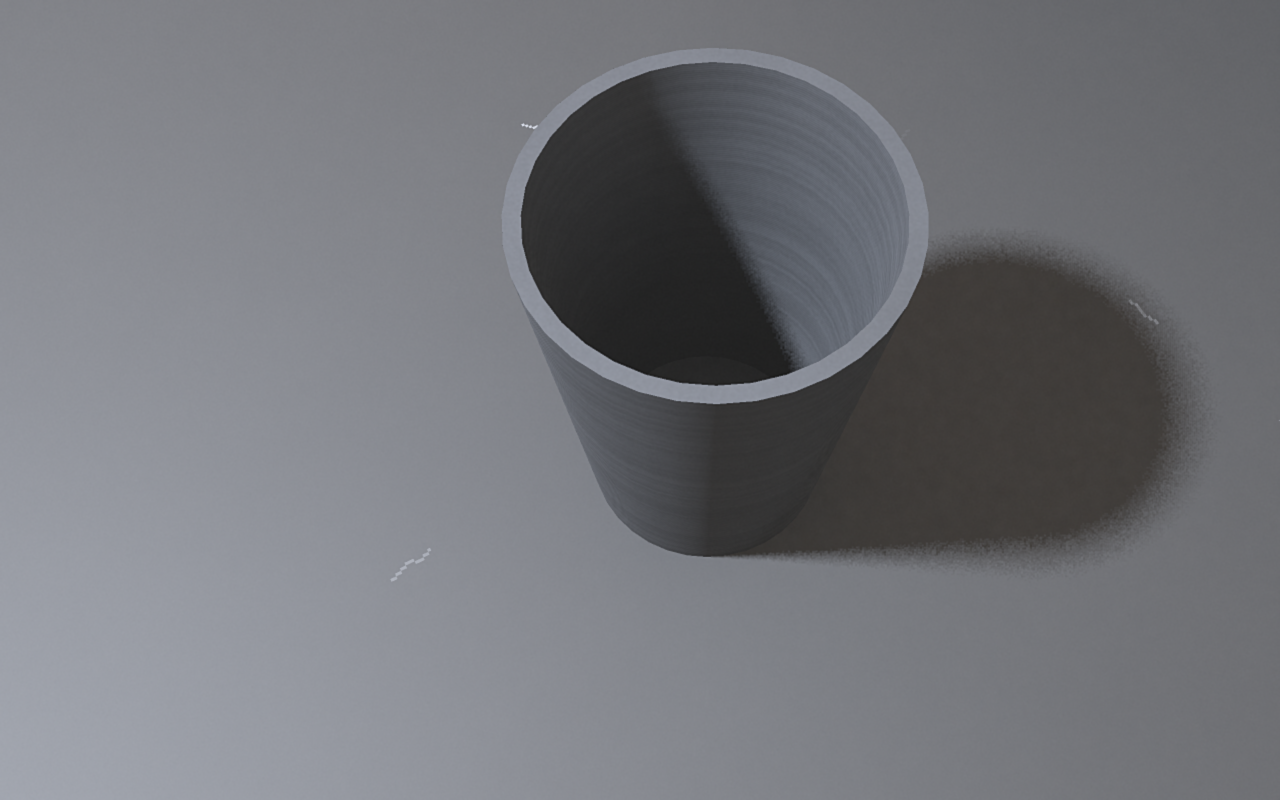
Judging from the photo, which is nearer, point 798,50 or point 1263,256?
point 1263,256

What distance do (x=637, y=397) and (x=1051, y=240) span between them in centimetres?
14.7

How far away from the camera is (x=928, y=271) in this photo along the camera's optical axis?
1.088 feet

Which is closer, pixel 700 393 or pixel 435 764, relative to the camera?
pixel 700 393

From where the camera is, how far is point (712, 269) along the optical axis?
294 millimetres

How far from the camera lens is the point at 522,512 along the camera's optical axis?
0.31m

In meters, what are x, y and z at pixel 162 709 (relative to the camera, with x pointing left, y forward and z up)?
(0.092, 0.290, -0.060)

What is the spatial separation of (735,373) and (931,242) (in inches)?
2.23

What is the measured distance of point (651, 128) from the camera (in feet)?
0.85

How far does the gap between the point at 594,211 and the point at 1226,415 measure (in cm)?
14.3

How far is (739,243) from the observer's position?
0.941ft

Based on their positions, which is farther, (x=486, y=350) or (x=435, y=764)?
(x=486, y=350)

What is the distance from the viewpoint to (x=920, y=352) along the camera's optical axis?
32.2cm

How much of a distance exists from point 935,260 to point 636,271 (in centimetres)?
7.9

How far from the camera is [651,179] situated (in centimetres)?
27.0

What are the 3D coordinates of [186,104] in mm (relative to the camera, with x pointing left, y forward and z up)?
(108, 358, 70)

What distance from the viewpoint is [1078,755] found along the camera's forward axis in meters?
0.28
